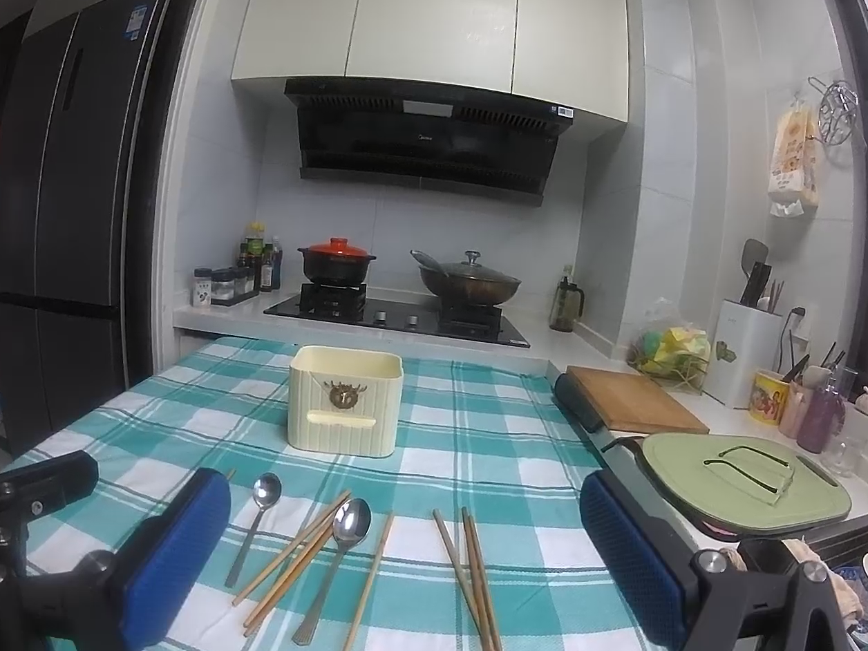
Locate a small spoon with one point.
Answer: <253, 530>
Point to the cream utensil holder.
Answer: <346, 410>
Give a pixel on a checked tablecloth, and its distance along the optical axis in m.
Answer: <479, 419>, 0.773 m
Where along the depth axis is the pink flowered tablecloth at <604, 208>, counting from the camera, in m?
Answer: No pink flowered tablecloth in view.
